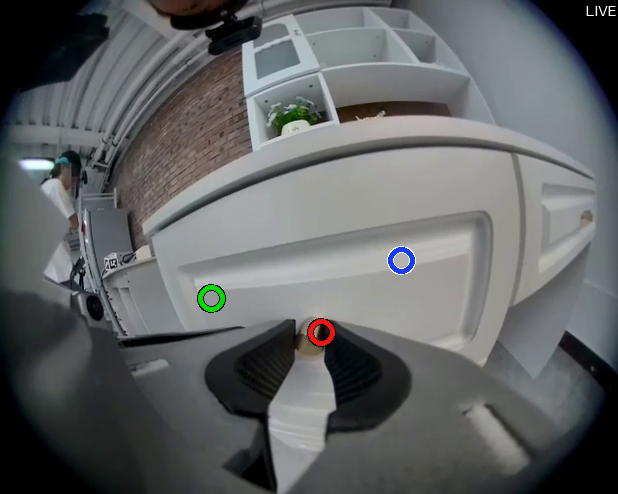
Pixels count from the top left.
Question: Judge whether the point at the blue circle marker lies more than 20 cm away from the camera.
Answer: nope

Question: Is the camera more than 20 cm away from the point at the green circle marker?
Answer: nope

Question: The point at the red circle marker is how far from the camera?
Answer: About 10.0 cm.

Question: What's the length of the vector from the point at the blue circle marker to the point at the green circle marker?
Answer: Around 16.2 cm, point to point.

